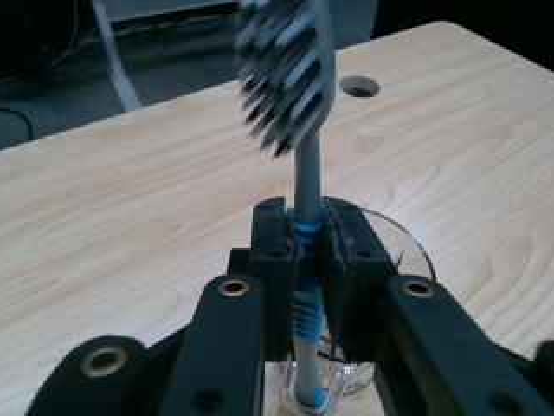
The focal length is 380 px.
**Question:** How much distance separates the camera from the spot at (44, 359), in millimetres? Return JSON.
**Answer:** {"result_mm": 238}

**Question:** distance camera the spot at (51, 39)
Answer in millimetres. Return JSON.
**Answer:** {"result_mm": 1608}

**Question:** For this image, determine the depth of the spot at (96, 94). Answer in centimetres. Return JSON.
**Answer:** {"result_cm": 153.1}

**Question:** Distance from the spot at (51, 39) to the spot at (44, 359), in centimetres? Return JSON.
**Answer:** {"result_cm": 181.2}

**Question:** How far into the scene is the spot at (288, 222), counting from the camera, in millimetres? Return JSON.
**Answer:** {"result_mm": 98}

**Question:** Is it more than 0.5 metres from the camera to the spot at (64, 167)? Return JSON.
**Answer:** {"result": false}

